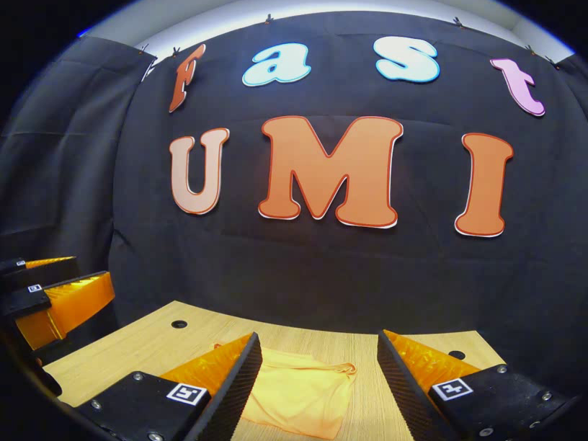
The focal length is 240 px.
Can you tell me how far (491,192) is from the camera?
41.9cm

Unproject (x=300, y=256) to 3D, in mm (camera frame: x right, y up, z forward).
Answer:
(17, -107, 595)

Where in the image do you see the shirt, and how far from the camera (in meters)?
(301, 399), 0.310 meters

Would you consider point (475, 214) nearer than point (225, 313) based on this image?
Yes

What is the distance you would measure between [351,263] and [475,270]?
35.4 centimetres

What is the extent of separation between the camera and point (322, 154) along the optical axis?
0.526m

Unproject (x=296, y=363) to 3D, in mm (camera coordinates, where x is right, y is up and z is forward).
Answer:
(-1, -369, 437)

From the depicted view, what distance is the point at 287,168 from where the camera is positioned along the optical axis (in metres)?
0.557

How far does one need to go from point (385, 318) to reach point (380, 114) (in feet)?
1.995

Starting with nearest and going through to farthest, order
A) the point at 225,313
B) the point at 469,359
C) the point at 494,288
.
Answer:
1. the point at 469,359
2. the point at 494,288
3. the point at 225,313

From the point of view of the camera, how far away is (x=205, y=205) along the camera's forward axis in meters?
0.662

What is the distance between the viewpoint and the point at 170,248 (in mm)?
756

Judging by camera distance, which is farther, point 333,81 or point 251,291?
point 251,291

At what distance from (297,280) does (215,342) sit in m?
0.303

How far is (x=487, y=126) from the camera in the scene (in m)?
0.385

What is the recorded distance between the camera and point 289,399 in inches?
12.17

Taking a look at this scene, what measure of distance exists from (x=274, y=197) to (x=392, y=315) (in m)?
0.489

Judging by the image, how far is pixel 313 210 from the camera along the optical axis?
559 mm
